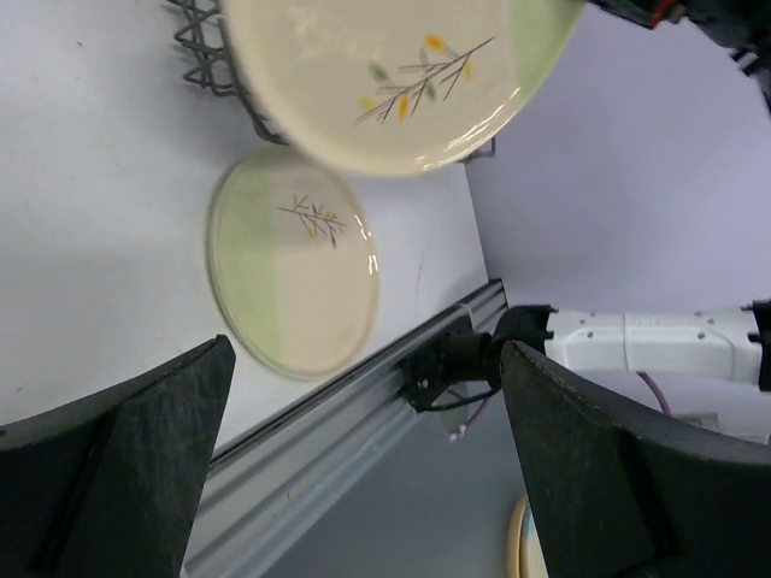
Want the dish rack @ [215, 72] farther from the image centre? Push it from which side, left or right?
Right.

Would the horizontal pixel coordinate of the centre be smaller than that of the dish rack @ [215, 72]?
No.

